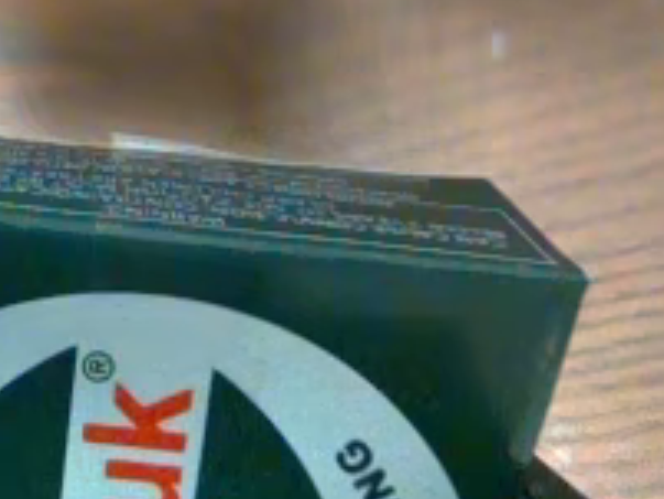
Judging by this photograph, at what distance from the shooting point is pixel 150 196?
0.077 metres

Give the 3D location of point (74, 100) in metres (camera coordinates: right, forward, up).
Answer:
(-0.040, 0.163, 0.023)

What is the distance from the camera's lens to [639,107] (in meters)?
0.177

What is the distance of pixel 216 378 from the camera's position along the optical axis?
73 millimetres

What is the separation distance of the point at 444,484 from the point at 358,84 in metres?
0.100

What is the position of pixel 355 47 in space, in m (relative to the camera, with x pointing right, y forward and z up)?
(0.003, 0.168, 0.031)

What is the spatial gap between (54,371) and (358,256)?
22 mm

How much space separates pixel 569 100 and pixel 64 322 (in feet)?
0.397

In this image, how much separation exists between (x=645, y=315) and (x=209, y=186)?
0.395ft

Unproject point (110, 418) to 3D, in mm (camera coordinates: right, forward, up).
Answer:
(-15, 73, -11)

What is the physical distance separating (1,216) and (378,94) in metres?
0.108

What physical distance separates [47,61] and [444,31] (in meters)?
0.062

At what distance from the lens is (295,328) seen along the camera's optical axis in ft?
0.240

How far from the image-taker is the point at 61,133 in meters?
0.164

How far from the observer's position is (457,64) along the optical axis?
0.171 meters

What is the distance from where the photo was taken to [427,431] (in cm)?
7.7

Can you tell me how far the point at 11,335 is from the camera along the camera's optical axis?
0.070m

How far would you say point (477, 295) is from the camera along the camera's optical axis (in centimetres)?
7.5
